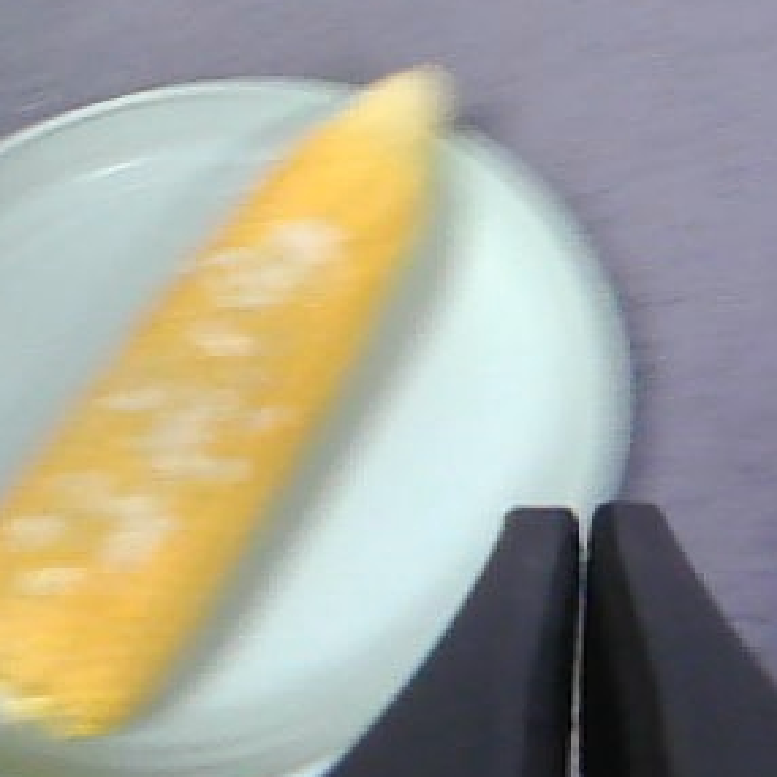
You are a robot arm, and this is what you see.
- After a pan to centre the cob that goes twice as far as needed, on which side of centre does the cob end up, left or right?
- right
- Counting pixel columns from the left edge, does the cob come after the middle column?
- no
